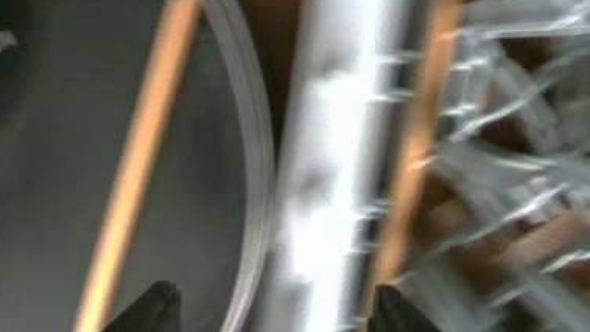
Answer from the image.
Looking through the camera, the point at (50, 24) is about 210 millimetres away.
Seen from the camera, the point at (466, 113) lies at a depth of 214 millimetres.
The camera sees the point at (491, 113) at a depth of 213 millimetres.
